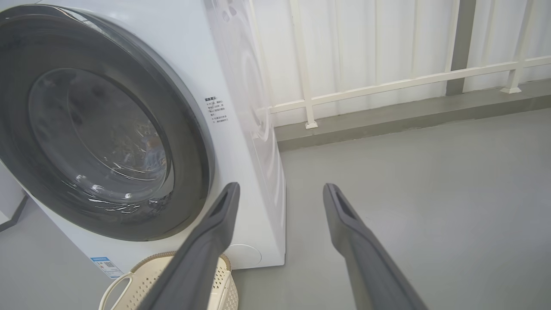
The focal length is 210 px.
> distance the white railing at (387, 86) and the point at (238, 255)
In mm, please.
About 1219 mm
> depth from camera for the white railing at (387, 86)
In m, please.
About 1.204 m
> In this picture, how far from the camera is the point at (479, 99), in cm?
About 113.7 cm
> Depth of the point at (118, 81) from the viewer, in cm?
About 34.6 cm
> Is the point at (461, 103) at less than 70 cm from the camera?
Nope
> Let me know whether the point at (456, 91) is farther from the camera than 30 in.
Yep
